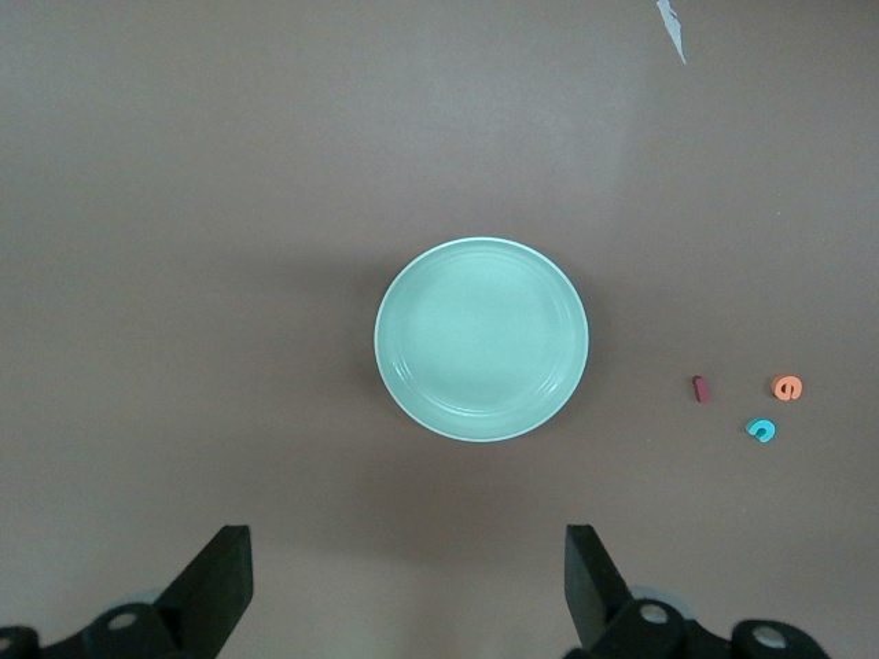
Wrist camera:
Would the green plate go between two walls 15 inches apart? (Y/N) Y.
